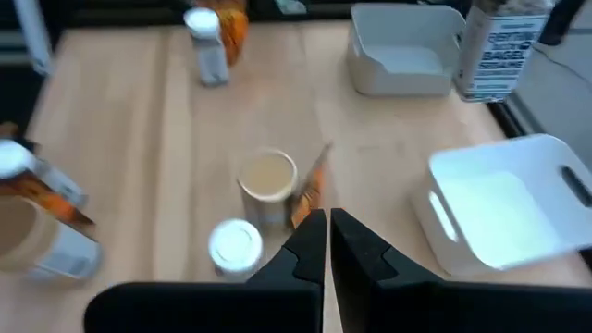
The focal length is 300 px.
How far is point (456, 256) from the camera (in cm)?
33.6
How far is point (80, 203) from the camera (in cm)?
36.5
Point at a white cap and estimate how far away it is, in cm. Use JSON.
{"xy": [235, 246], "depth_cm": 25.8}
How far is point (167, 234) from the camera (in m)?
0.36
